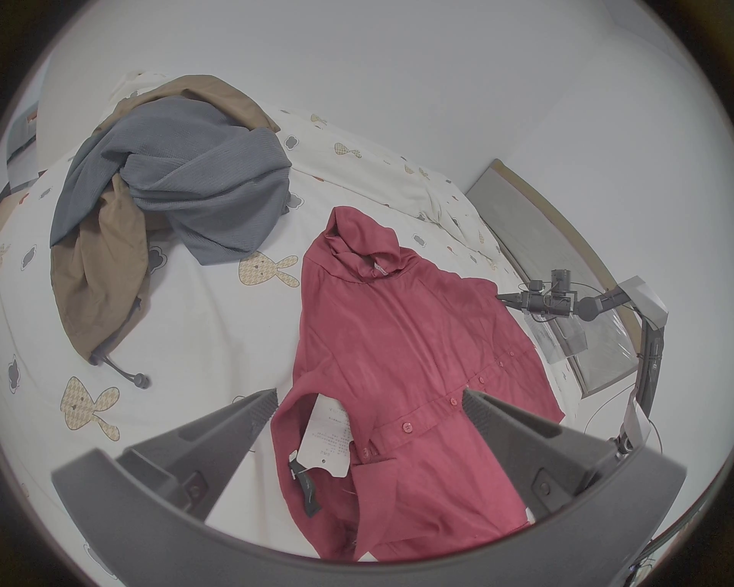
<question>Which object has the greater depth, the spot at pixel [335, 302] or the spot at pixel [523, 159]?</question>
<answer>the spot at pixel [523, 159]</answer>
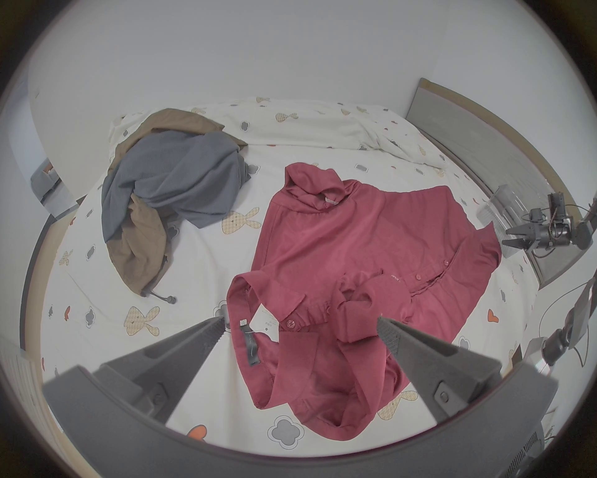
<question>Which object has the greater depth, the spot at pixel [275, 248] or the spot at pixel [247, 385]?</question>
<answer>the spot at pixel [275, 248]</answer>
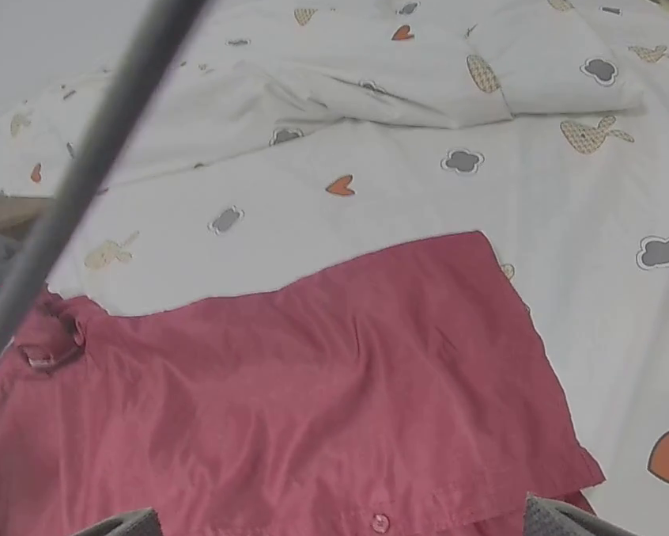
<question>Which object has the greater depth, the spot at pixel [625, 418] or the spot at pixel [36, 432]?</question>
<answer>the spot at pixel [36, 432]</answer>
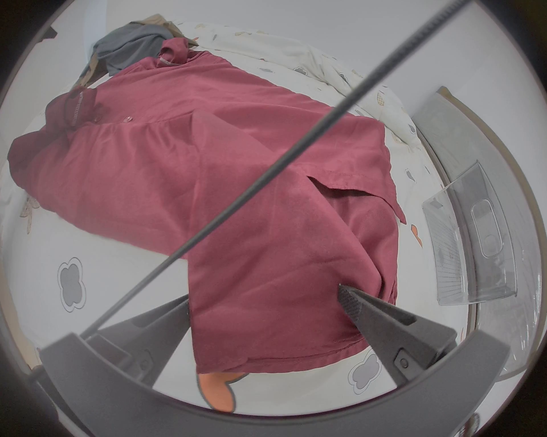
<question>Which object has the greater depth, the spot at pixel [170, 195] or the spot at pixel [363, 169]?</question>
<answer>the spot at pixel [363, 169]</answer>
